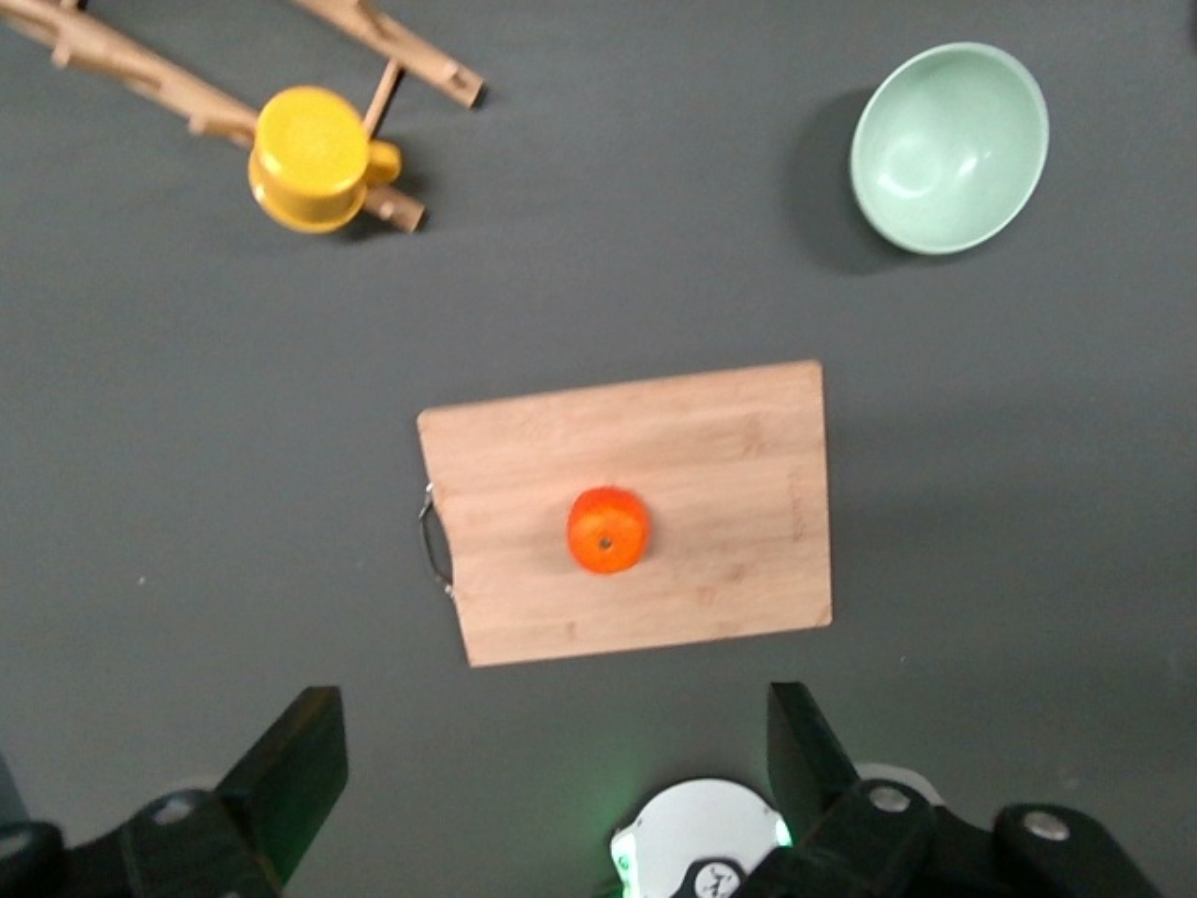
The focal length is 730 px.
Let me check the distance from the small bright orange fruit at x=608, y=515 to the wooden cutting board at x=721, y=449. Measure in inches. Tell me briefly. 4.5 inches
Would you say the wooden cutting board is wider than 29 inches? Nope.
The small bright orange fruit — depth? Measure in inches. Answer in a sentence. The small bright orange fruit sits about 22.3 inches away.
